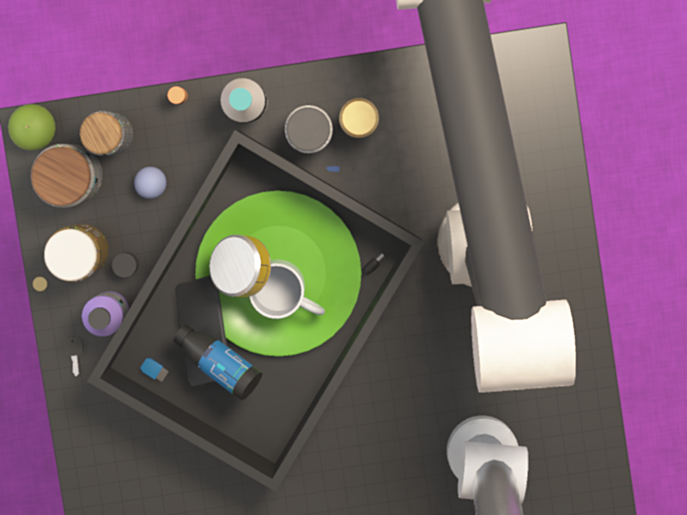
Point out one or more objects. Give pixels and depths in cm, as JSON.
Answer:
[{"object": "cylinder", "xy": [177, 95], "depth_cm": 243.2}, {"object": "jar", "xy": [75, 252], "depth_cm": 237.5}]

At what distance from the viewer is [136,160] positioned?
8.160 feet

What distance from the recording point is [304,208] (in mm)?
2476

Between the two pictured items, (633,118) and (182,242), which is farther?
(633,118)

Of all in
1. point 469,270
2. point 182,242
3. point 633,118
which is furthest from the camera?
point 633,118

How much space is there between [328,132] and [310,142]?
28mm

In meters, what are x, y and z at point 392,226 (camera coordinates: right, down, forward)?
(0.066, -0.043, 2.376)

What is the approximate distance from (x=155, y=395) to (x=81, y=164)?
35.7cm

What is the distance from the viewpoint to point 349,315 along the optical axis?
2.483 metres

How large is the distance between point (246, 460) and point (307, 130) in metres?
0.466

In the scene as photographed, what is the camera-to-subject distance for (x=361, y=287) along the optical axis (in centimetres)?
249.8

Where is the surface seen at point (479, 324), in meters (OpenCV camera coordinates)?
(0.158, 0.077, 2.016)

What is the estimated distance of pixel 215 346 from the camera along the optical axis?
239.9 cm

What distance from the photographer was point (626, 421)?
3.443m

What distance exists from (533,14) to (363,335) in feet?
3.971

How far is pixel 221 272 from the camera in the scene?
2.395 metres

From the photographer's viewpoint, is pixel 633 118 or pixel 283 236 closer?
pixel 283 236

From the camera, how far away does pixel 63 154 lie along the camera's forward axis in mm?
2376
